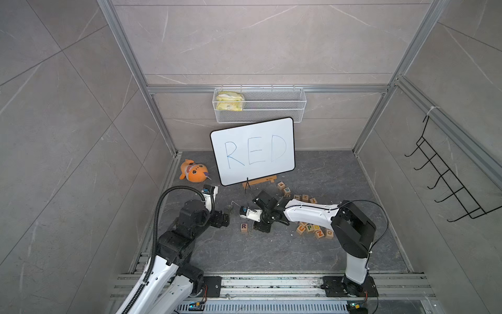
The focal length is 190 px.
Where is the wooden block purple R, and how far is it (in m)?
(244, 227), 0.882 m
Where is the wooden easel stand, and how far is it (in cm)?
(272, 179), 103.8 cm
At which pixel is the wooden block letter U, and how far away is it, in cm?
(301, 229), 87.5 cm
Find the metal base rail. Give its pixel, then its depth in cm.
(218, 290), 74.5 cm
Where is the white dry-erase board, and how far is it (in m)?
(246, 152), 0.953 m
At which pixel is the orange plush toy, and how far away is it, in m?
(195, 173), 1.015 m
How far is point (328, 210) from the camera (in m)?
0.535
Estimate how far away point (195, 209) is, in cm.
52.8
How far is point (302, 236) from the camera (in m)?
0.885
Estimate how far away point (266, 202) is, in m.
0.714
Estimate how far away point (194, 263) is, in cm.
81.4
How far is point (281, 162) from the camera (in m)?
1.020
